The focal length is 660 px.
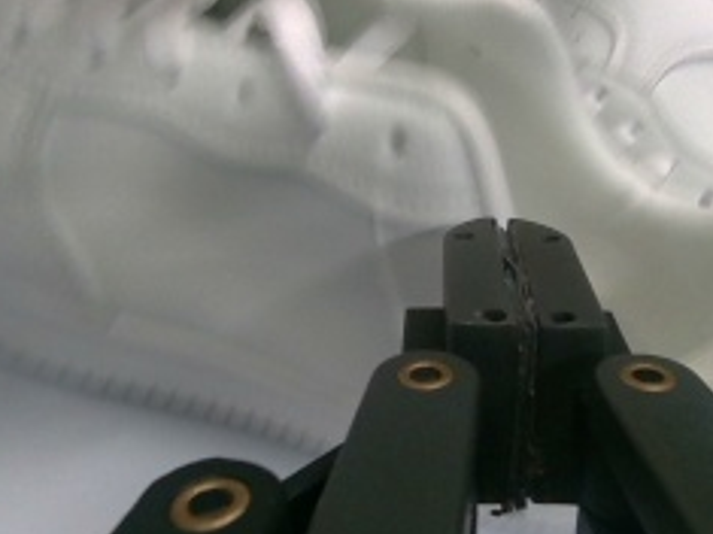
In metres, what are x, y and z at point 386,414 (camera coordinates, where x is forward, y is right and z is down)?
(0.070, 0.003, 0.016)

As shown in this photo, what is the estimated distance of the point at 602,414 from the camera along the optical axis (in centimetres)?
7.0

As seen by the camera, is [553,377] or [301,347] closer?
[553,377]

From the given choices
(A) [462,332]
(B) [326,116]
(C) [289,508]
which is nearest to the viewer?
(C) [289,508]

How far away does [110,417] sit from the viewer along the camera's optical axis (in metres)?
0.177

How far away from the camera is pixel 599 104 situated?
0.200 metres

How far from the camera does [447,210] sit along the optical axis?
14.0 centimetres

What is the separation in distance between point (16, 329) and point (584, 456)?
0.503ft

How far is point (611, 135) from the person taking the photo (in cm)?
19.9

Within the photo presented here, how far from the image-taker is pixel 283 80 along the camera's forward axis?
136 mm

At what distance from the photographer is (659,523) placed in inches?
2.23

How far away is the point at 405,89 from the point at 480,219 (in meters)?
0.033

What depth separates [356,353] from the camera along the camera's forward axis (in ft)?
0.556

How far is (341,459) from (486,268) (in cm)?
4.5

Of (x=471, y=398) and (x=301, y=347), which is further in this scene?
(x=301, y=347)

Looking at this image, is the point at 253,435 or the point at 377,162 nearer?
the point at 377,162

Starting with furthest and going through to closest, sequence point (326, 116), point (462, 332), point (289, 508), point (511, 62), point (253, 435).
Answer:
point (253, 435), point (511, 62), point (326, 116), point (462, 332), point (289, 508)

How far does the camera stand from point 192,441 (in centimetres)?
17.9

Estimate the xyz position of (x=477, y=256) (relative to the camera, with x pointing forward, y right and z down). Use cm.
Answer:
(10.4, 2.0, -0.2)

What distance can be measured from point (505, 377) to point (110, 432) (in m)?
0.124

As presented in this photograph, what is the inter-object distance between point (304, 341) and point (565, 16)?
0.425 ft

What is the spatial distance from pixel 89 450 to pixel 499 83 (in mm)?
136

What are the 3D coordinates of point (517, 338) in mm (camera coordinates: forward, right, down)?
(83, 21, 9)
